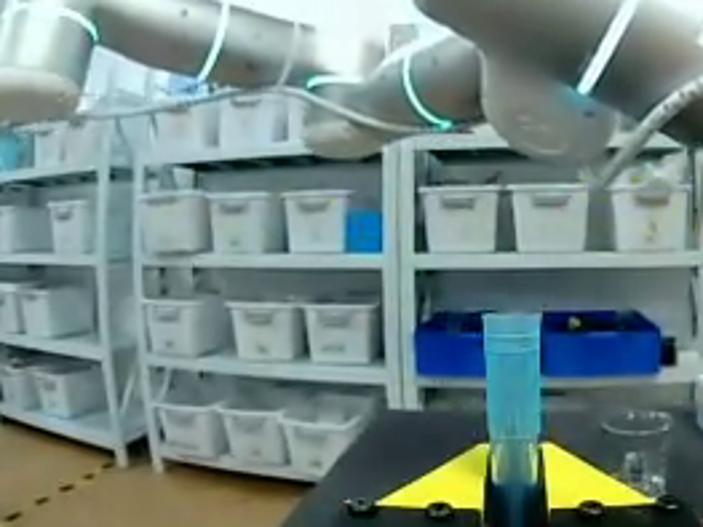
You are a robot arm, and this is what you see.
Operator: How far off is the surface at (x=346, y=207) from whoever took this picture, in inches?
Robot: Seen from the camera, the surface at (x=346, y=207) lies at a depth of 84.0 in.
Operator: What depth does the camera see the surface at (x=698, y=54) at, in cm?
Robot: The z-distance from the camera to the surface at (x=698, y=54) is 21.5 cm.
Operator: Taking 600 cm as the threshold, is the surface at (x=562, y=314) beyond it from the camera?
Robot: Nope.
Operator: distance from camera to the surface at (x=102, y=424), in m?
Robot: Seen from the camera, the surface at (x=102, y=424) lies at a depth of 2.644 m.
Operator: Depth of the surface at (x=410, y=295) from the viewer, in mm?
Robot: The camera is separated from the surface at (x=410, y=295) by 1999 mm.
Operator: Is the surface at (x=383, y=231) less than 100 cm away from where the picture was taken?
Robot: Nope.
